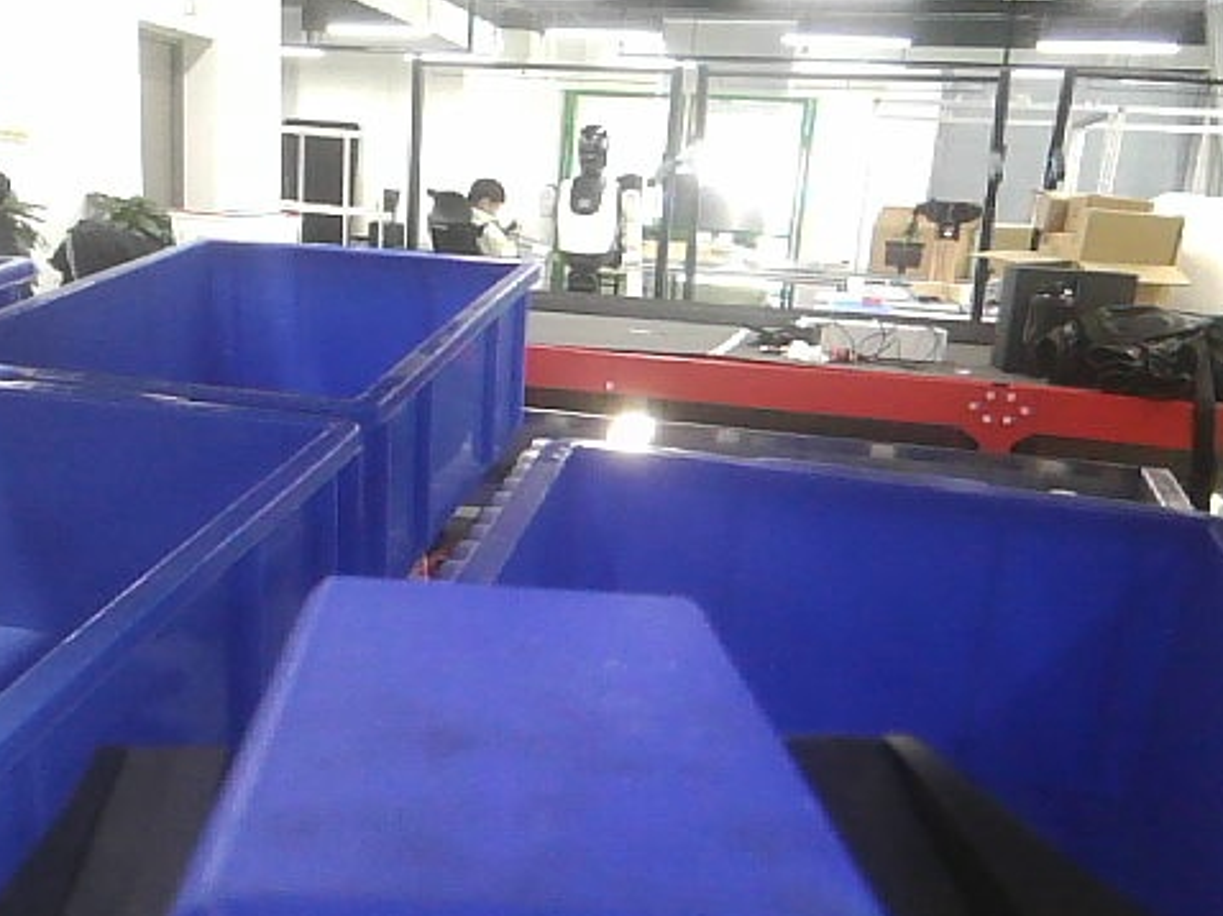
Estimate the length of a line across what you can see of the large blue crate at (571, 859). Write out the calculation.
Real size ≈ 3.9 cm
Opposite edges: (198, 859), (848, 859)
Apparent size = 848 − 198 = 650 px
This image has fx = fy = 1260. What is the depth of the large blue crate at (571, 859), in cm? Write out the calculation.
Distance = focal length × real size / apparent size = 1260 × 3.9 / 650 = 7.6 cm
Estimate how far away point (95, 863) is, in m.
0.092
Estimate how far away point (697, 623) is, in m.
0.114
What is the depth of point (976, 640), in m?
0.685
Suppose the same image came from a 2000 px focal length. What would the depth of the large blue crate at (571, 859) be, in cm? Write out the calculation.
Distance = focal length × real size / apparent size = 2000 × 3.9 / 650 = 12.0 cm
